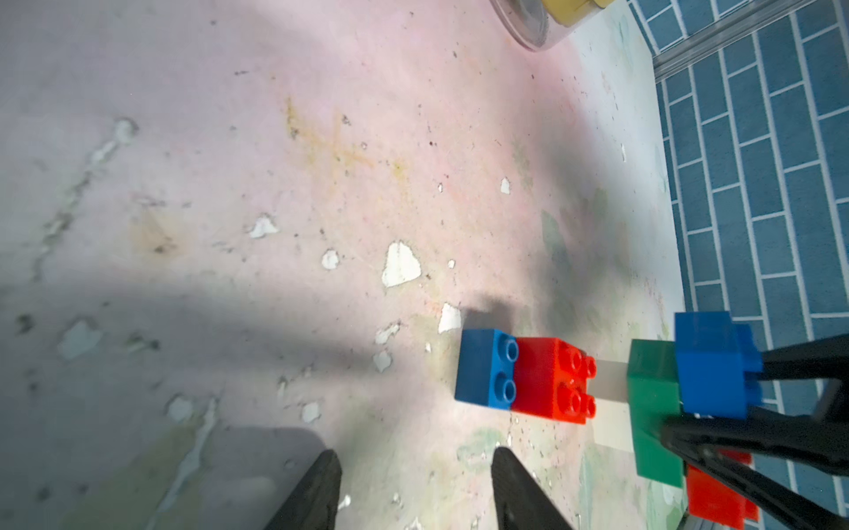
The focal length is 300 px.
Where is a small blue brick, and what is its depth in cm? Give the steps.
Position in the image: (487, 346)
Edge pixels: (458, 364), (513, 371)
Size in pixels = √((513 - 458)² + (371 - 364)²) = 55 px
Real size ≈ 2.4 cm
Distance from the camera = focal length × real size / size in pixels = 300 × 2.4 / 55 = 13.1 cm
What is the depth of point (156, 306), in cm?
7.4
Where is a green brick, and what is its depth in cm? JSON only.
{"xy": [652, 372], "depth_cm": 13.9}
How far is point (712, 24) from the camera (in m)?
0.538
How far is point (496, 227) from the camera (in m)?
0.169
